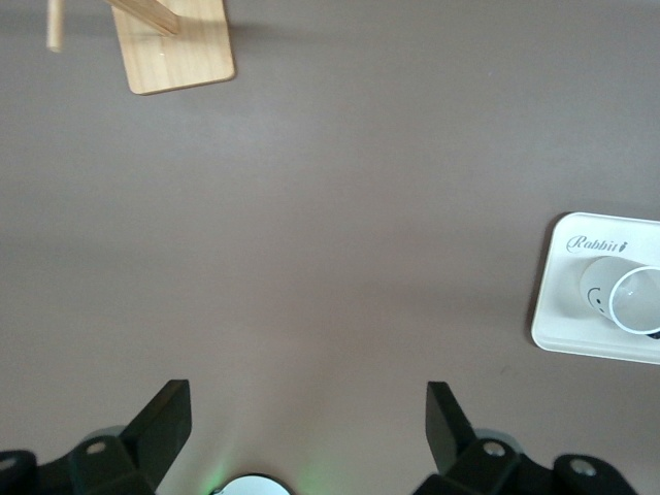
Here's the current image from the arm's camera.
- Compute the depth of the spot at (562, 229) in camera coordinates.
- 599 millimeters
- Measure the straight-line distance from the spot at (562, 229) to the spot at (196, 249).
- 568 millimeters
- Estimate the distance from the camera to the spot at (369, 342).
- 654 millimeters
